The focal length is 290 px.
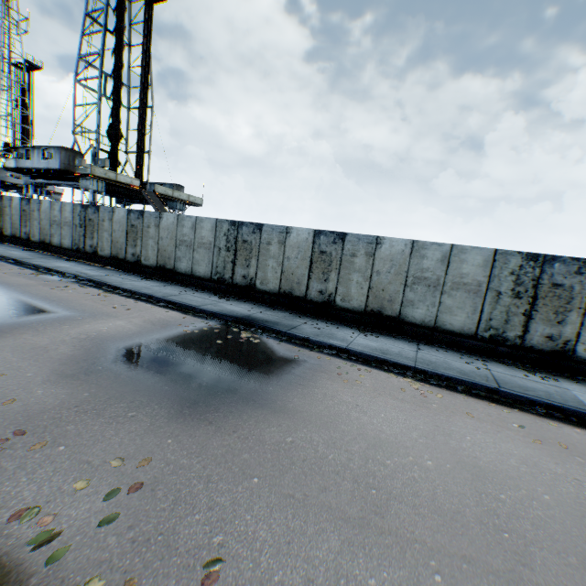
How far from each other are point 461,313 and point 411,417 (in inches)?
223

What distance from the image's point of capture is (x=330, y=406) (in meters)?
5.43

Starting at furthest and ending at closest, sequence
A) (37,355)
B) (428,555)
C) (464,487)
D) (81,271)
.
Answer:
(81,271)
(37,355)
(464,487)
(428,555)

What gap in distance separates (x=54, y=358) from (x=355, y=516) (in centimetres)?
605

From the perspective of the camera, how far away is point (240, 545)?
272cm

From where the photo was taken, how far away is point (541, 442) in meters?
5.20

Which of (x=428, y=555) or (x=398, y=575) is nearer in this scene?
(x=398, y=575)

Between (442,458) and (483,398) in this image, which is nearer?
(442,458)

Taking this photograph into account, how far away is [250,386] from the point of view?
5723mm

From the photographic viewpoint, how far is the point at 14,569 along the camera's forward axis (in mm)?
2289

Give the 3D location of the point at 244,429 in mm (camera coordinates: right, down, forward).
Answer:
(-733, 2049, 4387)

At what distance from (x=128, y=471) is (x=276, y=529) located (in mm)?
1810

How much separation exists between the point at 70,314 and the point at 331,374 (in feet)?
25.0

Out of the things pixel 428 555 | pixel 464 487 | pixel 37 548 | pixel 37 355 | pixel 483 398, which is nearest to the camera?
pixel 37 548

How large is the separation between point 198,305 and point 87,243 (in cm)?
1173

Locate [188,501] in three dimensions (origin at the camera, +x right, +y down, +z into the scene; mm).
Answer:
(-1105, 2195, 3088)

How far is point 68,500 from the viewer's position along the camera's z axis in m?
2.91

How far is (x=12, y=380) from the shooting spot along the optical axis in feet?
15.8

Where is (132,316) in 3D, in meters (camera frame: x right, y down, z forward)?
(-5.00, 0.73, 9.11)

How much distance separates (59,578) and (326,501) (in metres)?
2.44

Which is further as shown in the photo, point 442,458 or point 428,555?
point 442,458

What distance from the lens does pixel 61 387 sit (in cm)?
480

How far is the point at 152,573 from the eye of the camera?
2.40 metres
